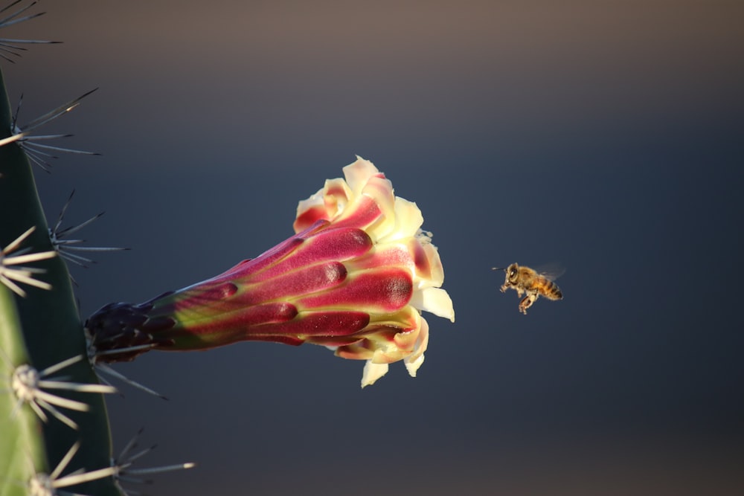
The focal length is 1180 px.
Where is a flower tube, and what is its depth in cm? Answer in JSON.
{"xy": [306, 288], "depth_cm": 23.2}
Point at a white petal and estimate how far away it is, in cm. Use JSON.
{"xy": [405, 219], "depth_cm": 23.8}
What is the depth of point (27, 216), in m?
0.222
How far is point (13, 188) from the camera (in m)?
0.220
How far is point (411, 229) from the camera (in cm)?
23.9
